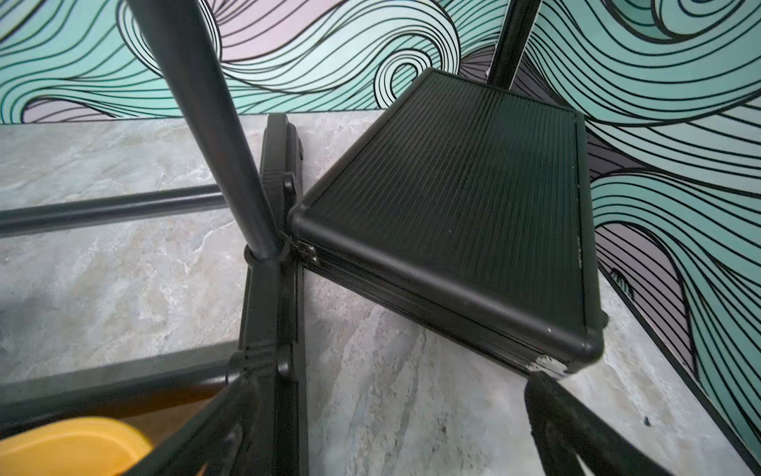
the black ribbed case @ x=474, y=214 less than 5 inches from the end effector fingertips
no
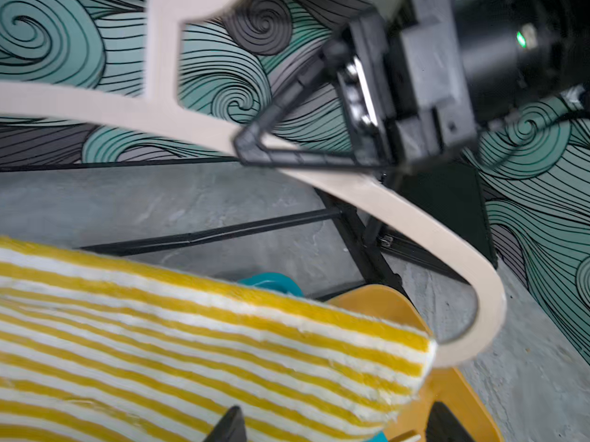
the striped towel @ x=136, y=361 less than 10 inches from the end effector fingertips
yes
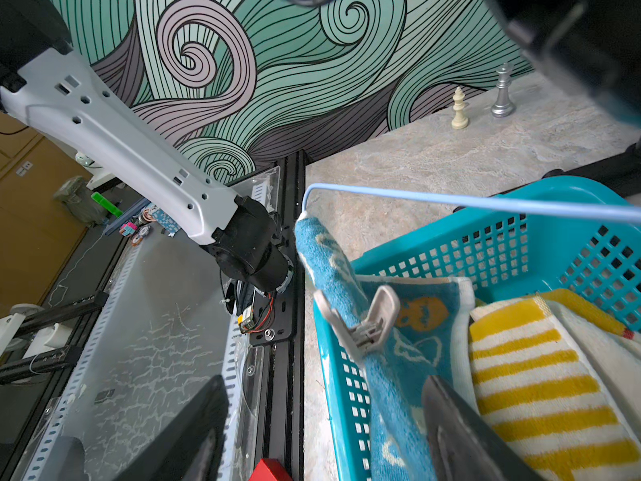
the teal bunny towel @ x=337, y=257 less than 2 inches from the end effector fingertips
no
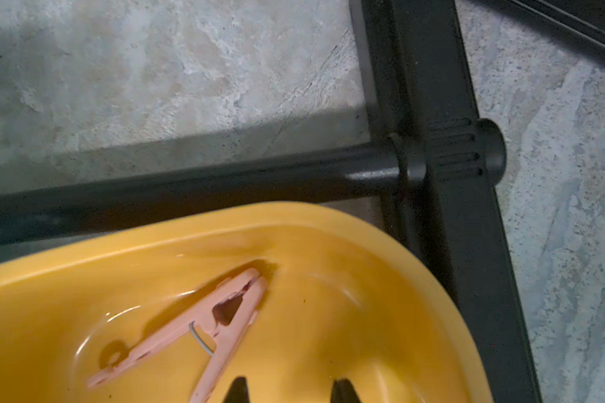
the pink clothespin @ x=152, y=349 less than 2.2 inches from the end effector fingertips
no
